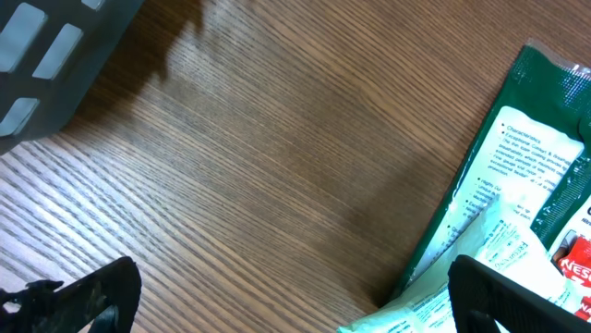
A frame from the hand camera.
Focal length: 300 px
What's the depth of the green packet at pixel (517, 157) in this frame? 6.9 inches
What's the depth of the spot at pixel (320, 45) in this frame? 7.0 inches
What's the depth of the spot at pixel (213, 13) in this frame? 6.9 inches
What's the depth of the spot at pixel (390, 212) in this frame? 7.4 inches
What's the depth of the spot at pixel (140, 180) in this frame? 7.2 inches
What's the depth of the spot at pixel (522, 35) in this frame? 7.1 inches
